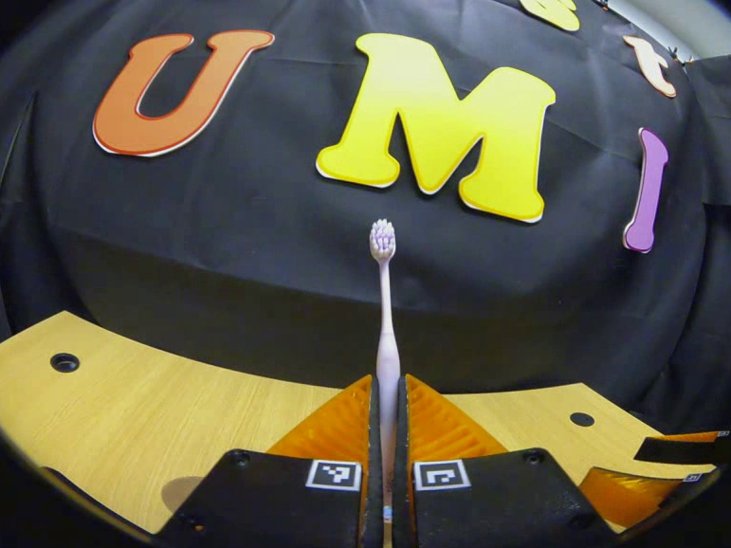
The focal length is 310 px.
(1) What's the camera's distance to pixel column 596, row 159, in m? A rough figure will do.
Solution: Maybe 0.40 m.
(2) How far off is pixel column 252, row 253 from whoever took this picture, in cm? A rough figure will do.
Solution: Pixel column 252, row 253 sits about 40 cm away.
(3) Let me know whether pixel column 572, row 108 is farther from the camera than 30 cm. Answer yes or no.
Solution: yes
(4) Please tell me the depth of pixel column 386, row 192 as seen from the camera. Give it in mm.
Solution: The camera is 395 mm from pixel column 386, row 192.
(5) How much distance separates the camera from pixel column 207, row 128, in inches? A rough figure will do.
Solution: 14 in.
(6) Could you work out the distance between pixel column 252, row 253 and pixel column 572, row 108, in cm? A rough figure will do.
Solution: 61 cm
